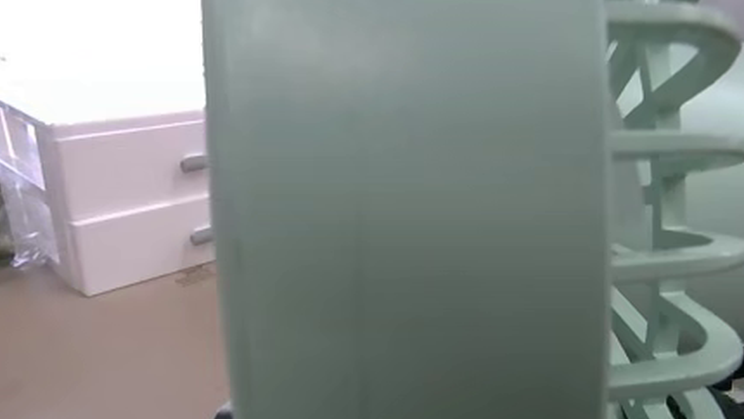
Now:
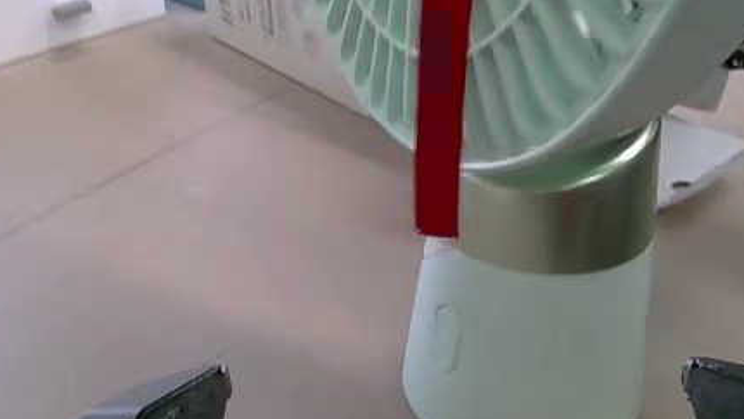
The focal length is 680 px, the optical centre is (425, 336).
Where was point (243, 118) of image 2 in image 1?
out of view
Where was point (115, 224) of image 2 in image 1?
out of view
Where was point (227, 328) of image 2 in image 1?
out of view
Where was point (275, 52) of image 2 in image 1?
hidden
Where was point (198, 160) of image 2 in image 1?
out of view
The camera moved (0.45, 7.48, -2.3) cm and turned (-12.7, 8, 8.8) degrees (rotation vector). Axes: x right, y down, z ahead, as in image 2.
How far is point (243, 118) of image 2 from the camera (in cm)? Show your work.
In image 1: out of view, so can't triangulate
Estimated depth ≈ 37.1 cm
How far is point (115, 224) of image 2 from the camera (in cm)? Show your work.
In image 1: out of view, so can't triangulate
Estimated depth ≈ 28.6 cm
